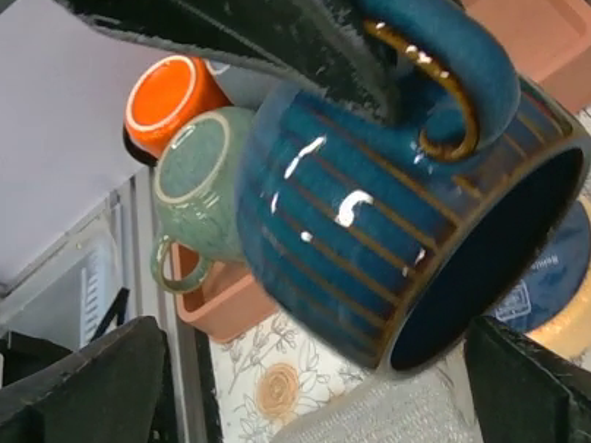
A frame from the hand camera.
Which sits in front relative to the camera, the point at (442, 201) or the point at (87, 95)? point at (442, 201)
Where along the depth axis is the point at (528, 48), counting from the camera, in meters? Leave out the unit. 0.405
Tell me the distance from the camera to the point at (291, 86). Answer in meters. Leave out the unit. 0.140
Can you tell how far the mug seen at (378, 237) is from the camera, in meters? Leave out the unit. 0.124
The point at (103, 60) vs the point at (196, 395), which is nearer the lens? point at (196, 395)
How far from the point at (291, 86) is the mug seen at (378, 237), in meters? Leave out the unit. 0.040
